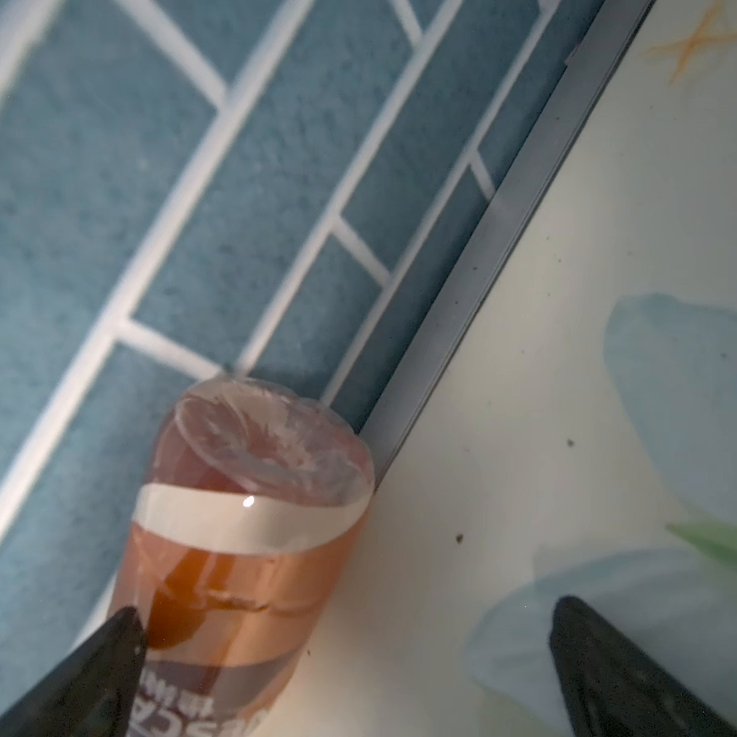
- alignment move for the brown bottle? (in mm) No need to be exact. Leave out the unit. Positive means left and up.
= (23, 28)
- How much does the wrist need to advance for the fingertips to be even with the brown bottle? (in mm) No need to be exact. Leave out the unit.
= 8
